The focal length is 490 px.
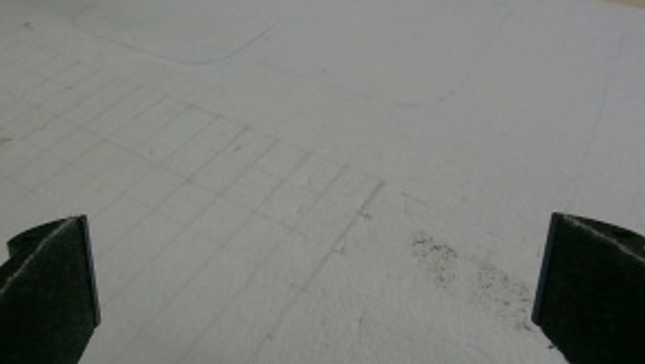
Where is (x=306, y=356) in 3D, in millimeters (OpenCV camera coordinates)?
(-6, 60, 164)

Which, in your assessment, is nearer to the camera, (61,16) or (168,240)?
(168,240)

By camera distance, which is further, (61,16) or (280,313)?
(61,16)

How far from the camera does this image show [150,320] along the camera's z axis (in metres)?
0.170

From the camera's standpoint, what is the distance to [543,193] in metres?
0.230

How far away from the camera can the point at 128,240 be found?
0.196 metres

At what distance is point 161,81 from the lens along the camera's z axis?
288 millimetres

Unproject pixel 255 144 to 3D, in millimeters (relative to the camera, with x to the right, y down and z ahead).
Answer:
(-35, -19, 248)

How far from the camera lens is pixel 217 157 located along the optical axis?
0.239 meters

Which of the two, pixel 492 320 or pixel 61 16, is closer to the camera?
pixel 492 320

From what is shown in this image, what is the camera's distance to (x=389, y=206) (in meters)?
0.219

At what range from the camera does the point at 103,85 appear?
0.283 meters

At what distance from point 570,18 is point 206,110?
0.852 feet

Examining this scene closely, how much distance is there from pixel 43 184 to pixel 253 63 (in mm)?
145

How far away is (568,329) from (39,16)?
39.4 centimetres

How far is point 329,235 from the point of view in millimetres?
205

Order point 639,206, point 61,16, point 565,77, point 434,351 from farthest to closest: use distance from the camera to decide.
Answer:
point 61,16, point 565,77, point 639,206, point 434,351

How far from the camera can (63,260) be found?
7.6 cm

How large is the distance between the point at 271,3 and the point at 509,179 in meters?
0.227

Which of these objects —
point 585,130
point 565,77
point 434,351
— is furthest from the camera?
point 565,77

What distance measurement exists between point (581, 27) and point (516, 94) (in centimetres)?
10.4

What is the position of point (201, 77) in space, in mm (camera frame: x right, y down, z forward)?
(-74, -63, 293)

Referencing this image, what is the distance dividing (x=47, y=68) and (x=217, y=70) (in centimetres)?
11.1
